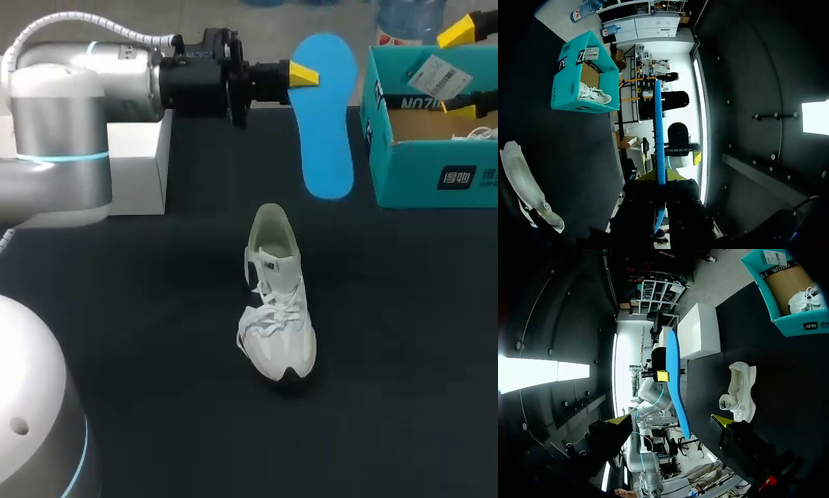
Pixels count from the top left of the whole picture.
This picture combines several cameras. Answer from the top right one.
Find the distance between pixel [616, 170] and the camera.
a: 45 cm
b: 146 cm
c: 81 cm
c: 81 cm
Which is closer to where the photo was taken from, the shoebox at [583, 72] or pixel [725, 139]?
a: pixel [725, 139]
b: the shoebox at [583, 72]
b: the shoebox at [583, 72]
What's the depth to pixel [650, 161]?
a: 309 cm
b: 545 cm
a: 309 cm
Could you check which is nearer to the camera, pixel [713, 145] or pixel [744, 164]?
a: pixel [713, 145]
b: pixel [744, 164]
b: pixel [744, 164]
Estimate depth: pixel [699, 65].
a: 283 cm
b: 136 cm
a: 283 cm
